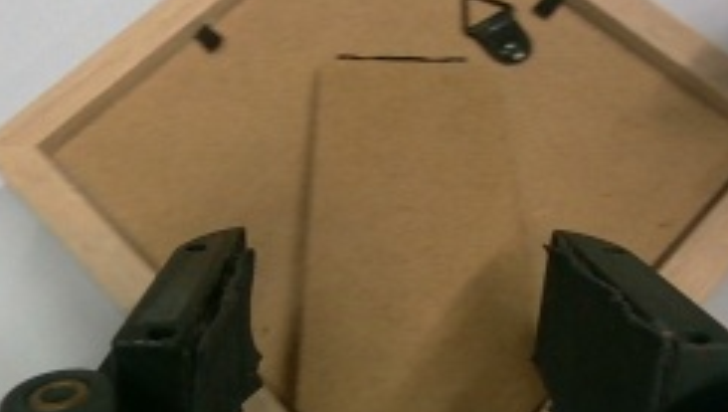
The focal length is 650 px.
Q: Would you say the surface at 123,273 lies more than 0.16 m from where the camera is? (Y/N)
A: N
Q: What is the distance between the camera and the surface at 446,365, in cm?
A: 10.8 cm
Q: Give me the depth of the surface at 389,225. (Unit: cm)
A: 11.9 cm
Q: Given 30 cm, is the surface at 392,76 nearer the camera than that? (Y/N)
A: Y
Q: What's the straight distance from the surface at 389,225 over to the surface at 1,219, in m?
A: 0.100 m
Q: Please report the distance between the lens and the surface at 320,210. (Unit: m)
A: 0.120 m
